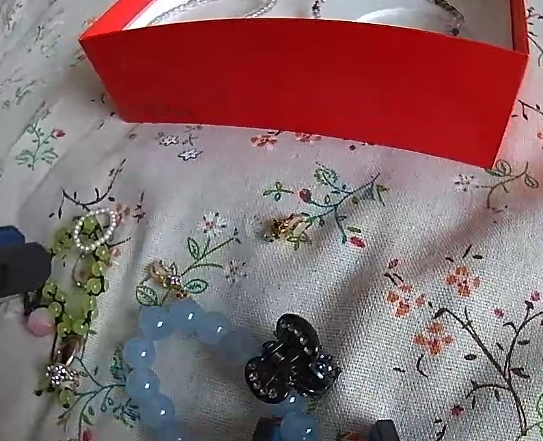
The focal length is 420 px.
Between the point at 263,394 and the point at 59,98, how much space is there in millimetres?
216

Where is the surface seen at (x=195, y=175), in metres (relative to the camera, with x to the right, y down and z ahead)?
(-0.031, -0.019, 0.169)

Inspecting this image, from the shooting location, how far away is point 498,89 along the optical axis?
0.120 metres

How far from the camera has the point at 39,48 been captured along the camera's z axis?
303mm

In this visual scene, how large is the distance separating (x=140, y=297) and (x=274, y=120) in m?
0.089

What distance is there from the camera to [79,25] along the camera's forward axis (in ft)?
0.976

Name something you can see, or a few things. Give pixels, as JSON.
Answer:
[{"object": "blue bracelet", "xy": [161, 386]}]

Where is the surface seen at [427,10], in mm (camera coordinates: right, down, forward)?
(63, -98, 163)

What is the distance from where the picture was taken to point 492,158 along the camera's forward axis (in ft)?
0.477

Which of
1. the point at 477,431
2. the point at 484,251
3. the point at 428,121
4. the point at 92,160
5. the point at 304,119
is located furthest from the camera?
the point at 92,160

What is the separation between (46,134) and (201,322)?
6.24 inches

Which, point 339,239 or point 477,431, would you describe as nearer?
point 477,431

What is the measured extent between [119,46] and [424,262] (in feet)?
0.493

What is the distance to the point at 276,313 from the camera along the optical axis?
0.132 meters

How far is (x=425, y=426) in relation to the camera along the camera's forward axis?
10.0 centimetres

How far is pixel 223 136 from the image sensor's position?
183mm

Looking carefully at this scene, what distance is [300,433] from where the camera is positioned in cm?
10.9

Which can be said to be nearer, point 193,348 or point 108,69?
point 193,348
